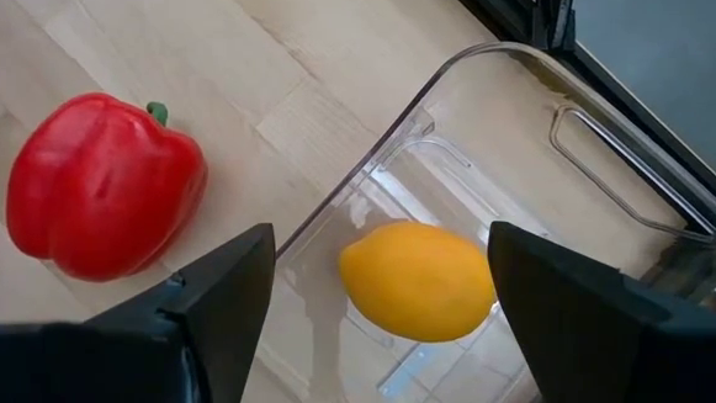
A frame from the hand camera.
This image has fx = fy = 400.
claw alignment to the yellow lemon at pixel [417, 281]	right 24 millimetres, down 51 millimetres
fingers to the yellow lemon at pixel [417, 281] forward along the gripper's axis	59 millimetres
measured fingertip distance to the red bell pepper at pixel [104, 187]	124 millimetres
